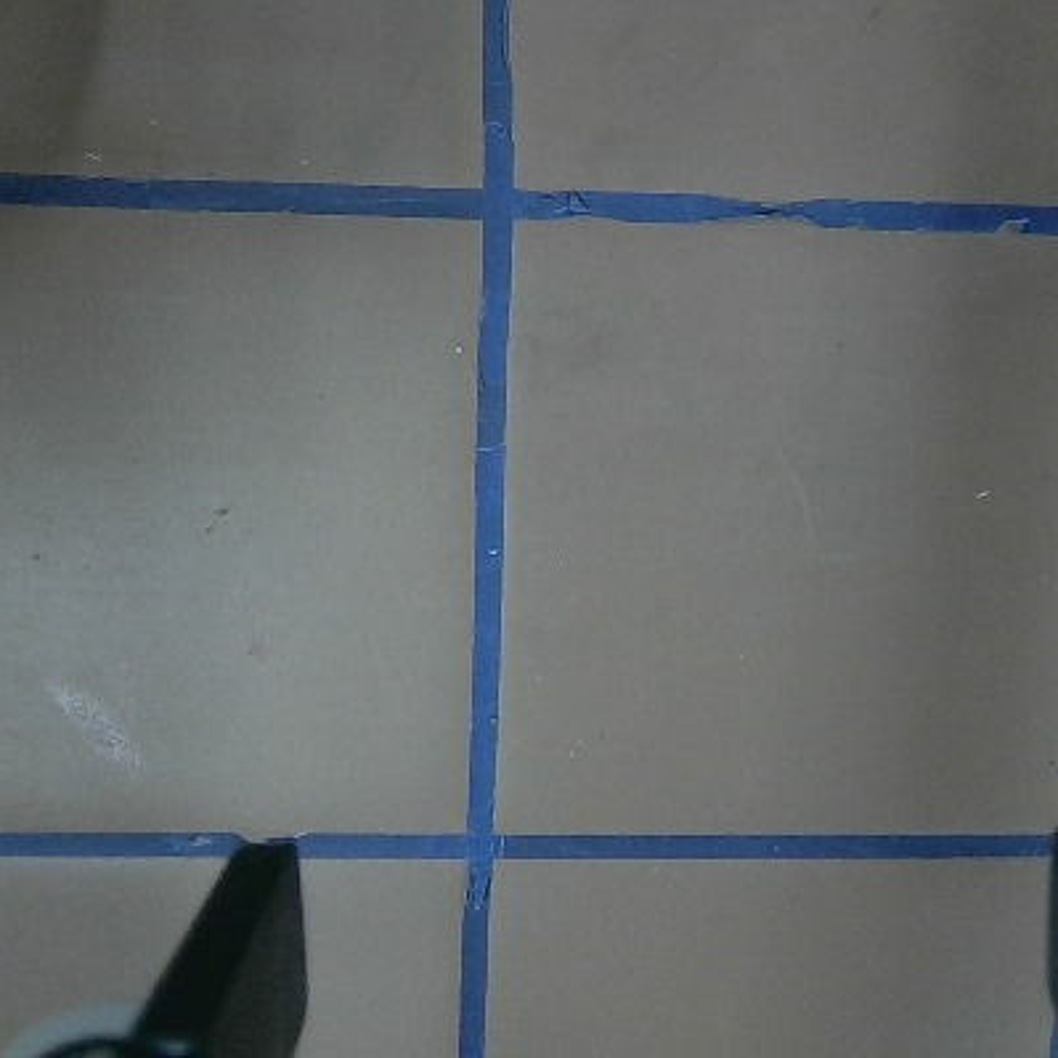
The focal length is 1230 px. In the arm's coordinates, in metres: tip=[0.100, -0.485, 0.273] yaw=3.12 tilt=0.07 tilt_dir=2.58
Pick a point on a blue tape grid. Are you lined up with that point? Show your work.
Blue tape grid: at (491, 446)
Where the gripper would land: (566, 472)
Offset right in the picture ≈ -0.025 m
Offset up in the picture ≈ 0.010 m
Picture right, in the arm's axes = (cos(yaw), sin(yaw)) = (cos(3.12), sin(3.12)) = (-1.000, 0.022)
Picture up, in the arm's axes = (-sin(yaw), cos(yaw)) = (-0.022, -1.000)
Move = offset right · picture right + offset up · picture up = -0.025 · (-1.000, 0.022) + 0.010 · (-0.022, -1.000) = (0.025, -0.011) m
Target = tip + move = (0.100, -0.485) + (0.025, -0.011) = (0.125, -0.496) m
Distance to move = √(0.025² + (-0.011)²) = 0.027 m
Lined up (within 0.02 m)? 0.027 ≥ 0.02, so no
